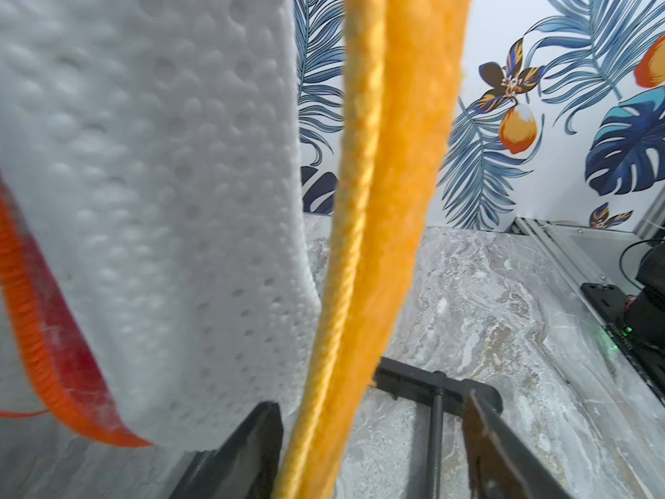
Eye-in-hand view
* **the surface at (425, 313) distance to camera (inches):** 17
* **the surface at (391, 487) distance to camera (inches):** 11
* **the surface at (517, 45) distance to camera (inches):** 19
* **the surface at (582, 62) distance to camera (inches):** 19
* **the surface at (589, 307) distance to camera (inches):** 18
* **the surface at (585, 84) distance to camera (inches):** 20
